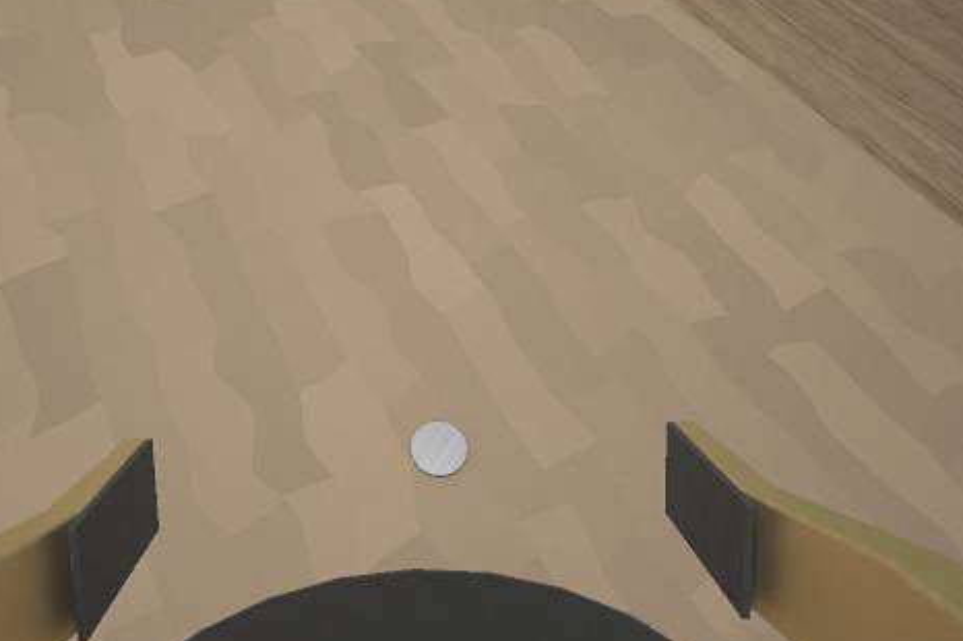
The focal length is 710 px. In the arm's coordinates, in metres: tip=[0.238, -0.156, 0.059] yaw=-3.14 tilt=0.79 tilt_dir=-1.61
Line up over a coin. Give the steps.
Coin: at (439, 449)
Going straight down, the gripper lands at: (398, 605)
Gap right in the image ≈ 0.015 m
Gap up in the image ≈ 0.049 m
Image right, in the arm's axes = (cos(yaw), sin(yaw)) = (cos(-3.14), sin(-3.14)) = (-1.000, -0.002)
Image up, in the arm's axes = (-sin(yaw), cos(yaw)) = (0.002, -1.000)
Move = gap right × image right + gap up × image up = 0.015 × (-1.000, -0.002) + 0.049 × (0.002, -1.000) = (-0.015, -0.049) m
New position = tip + move = (0.238, -0.156) + (-0.015, -0.049) = (0.223, -0.205) m
Distance to move = √((-0.015)² + (-0.049)²) = 0.051 m
Already lined up (within 0.02 m)? 0.051 ≥ 0.02, so no
